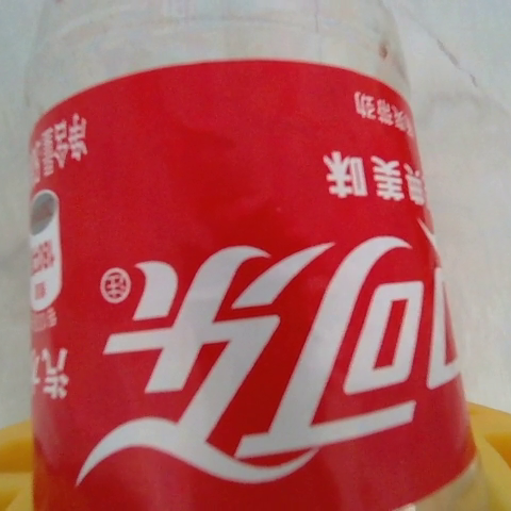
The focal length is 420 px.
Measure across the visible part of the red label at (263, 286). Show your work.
Physical size ≈ 6.3 cm
Endpoints: (32, 289), (442, 284)
Apparent size = √((442 - 32)² + (289 - 284)²) = 410 px
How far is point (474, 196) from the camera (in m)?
0.123
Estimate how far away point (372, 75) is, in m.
0.065
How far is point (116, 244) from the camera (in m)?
0.054
